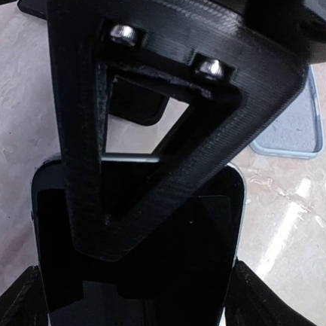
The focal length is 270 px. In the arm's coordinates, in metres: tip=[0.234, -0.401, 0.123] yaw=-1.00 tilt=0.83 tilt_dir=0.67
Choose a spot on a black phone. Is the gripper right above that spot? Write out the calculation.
Black phone: pixel (190, 253)
Going straight down, the gripper lands at: (134, 279)
Gap right in the image ≈ 0.021 m
Gap up in the image ≈ 0.009 m
Image right, in the arm's axes = (cos(yaw), sin(yaw)) = (cos(-1.00), sin(-1.00)) = (0.540, -0.841)
Image up, in the arm's axes = (-sin(yaw), cos(yaw)) = (0.841, 0.540)
Move = gap right × image right + gap up × image up = 0.021 × (0.540, -0.841) + 0.009 × (0.841, 0.540) = (0.019, -0.013) m
New position = tip + move = (0.234, -0.401) + (0.019, -0.013) = (0.253, -0.414) m
Length of the move = √(0.019² + (-0.013)²) = 0.023 m
Lined up (within 0.02 m)? 0.023 ≥ 0.02, so no
